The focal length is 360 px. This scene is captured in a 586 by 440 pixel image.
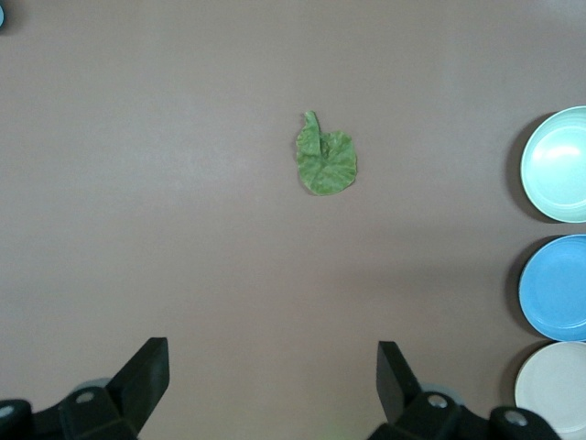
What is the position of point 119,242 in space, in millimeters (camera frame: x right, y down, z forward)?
(-326, 34, 653)

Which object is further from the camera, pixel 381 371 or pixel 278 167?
pixel 278 167

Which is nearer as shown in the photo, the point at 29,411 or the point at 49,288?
the point at 29,411

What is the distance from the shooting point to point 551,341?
0.66 meters

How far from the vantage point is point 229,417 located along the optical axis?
681 millimetres

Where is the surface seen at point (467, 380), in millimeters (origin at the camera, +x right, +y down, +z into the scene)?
(324, 296, 665)

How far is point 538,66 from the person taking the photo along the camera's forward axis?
2.007 feet

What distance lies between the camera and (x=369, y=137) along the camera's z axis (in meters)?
0.63

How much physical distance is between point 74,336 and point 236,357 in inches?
12.33

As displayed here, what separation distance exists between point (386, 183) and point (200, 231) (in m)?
0.35

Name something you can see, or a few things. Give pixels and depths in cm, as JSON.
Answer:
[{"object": "blue plate", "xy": [554, 289], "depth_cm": 64.2}, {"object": "green plate", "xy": [558, 165], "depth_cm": 61.9}, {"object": "beige plate", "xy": [551, 390], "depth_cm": 65.6}]

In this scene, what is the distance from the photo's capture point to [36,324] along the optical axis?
67.1 centimetres

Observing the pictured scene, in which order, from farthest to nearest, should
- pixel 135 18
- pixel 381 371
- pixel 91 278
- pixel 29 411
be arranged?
pixel 91 278, pixel 135 18, pixel 381 371, pixel 29 411

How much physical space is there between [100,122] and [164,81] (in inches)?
5.44

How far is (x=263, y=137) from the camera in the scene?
24.89 inches

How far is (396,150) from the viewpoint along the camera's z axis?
24.81 inches

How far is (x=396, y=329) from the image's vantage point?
658 mm

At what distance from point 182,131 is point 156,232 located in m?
0.19
